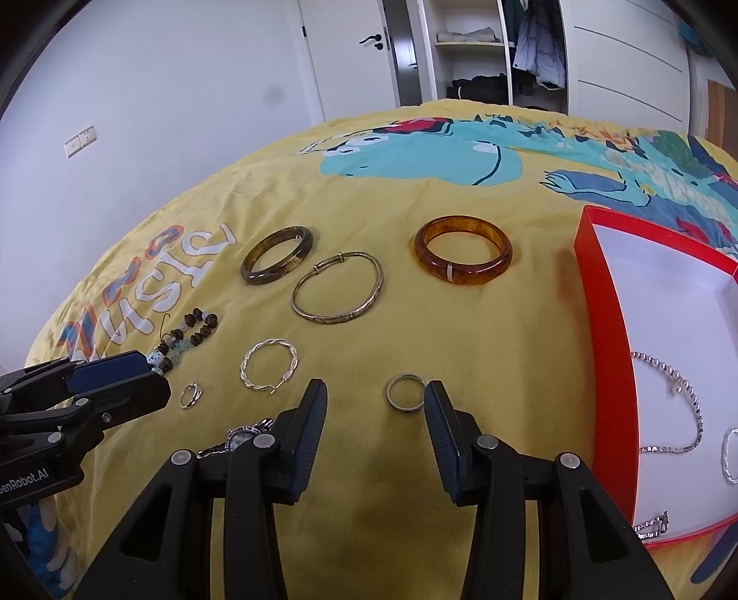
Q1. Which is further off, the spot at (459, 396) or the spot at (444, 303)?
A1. the spot at (444, 303)

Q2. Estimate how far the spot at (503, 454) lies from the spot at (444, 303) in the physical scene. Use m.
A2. approx. 0.112 metres

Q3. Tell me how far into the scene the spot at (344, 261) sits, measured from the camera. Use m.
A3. approx. 0.219 metres

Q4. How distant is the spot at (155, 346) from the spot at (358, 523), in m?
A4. approx. 0.207 metres

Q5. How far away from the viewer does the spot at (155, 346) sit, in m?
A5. approx. 0.184 metres

